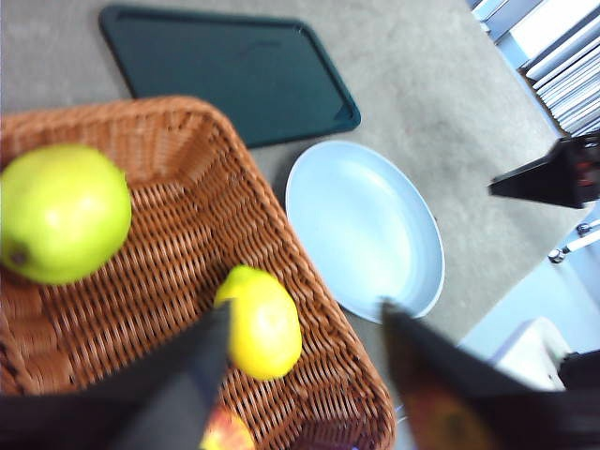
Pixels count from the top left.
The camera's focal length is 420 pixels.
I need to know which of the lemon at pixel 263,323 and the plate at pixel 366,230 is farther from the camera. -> The plate
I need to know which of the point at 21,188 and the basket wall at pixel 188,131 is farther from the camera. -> The basket wall at pixel 188,131
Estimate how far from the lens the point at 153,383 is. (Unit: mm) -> 83 mm
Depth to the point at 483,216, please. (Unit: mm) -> 601 mm
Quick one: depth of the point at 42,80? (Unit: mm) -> 340 mm
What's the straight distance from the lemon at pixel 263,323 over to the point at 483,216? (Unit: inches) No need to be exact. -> 17 in
